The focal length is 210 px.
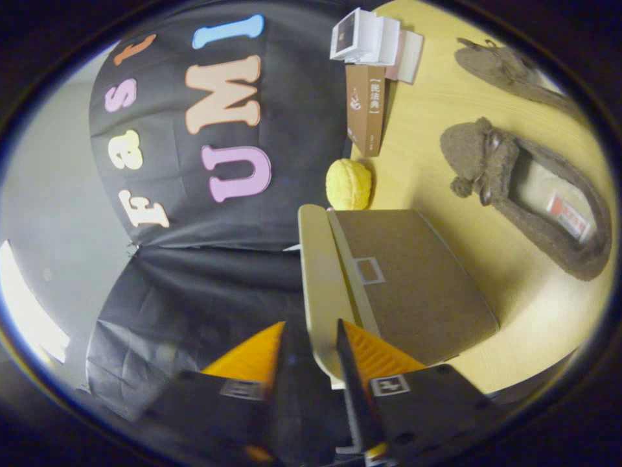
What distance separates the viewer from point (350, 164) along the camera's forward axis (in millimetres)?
534

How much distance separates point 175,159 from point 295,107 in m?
0.643

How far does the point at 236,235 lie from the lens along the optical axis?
1.197 m

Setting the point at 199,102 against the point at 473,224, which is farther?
the point at 199,102

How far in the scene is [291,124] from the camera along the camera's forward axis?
80.2 centimetres

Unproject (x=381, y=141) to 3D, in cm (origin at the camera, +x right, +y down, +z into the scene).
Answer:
(17.9, -27.3, 48.1)

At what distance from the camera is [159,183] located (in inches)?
36.04

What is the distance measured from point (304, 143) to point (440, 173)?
2.389 ft

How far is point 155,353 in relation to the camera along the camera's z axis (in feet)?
1.885

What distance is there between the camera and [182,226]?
3.685ft

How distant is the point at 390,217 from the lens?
30.6cm

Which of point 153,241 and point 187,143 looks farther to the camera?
point 153,241

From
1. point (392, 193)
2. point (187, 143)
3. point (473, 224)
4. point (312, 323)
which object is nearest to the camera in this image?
point (312, 323)

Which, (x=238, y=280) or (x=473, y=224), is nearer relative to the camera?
(x=473, y=224)

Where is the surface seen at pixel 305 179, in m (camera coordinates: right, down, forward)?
(-0.027, -0.298, 1.003)

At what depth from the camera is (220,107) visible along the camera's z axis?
702 millimetres

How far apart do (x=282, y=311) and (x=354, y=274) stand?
0.794 meters

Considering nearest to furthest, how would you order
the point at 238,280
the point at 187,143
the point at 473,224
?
1. the point at 473,224
2. the point at 187,143
3. the point at 238,280

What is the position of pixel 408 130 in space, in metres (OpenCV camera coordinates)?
(0.195, -0.244, 0.351)

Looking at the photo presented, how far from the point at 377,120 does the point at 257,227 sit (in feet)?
3.037

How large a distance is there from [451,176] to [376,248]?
0.571 feet

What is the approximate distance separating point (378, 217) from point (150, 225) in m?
1.394

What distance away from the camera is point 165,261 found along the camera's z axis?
107.2cm
